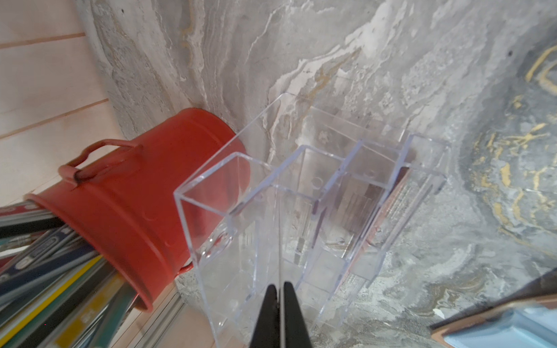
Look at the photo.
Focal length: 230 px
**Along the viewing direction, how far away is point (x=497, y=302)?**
about 16.9 centimeters

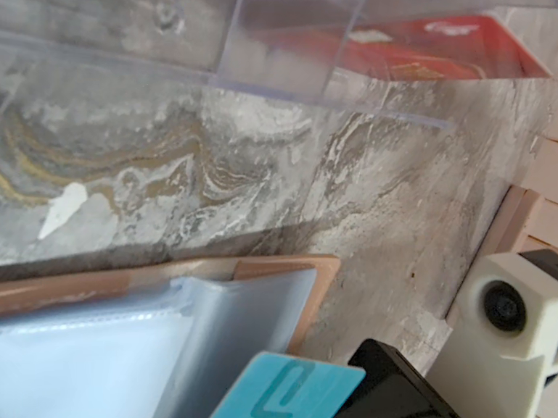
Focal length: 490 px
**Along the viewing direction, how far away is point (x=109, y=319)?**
about 11.0 centimeters

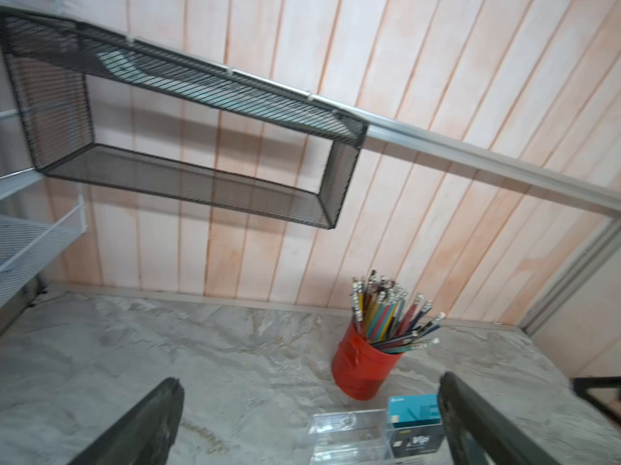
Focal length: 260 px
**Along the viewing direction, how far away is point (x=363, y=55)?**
about 40.1 centimeters

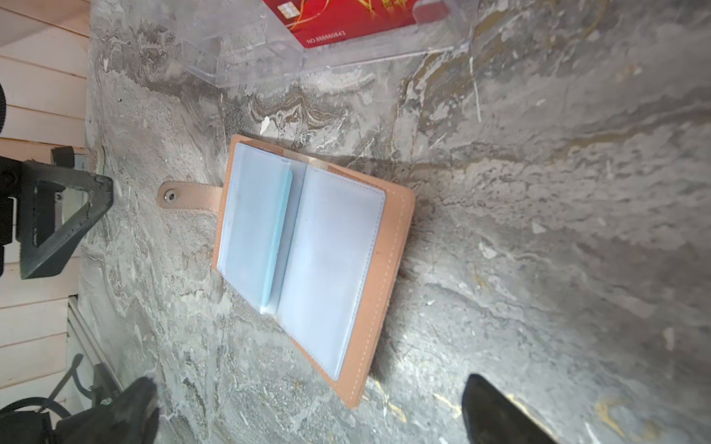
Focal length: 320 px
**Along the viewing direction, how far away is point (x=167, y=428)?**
about 31.6 centimeters

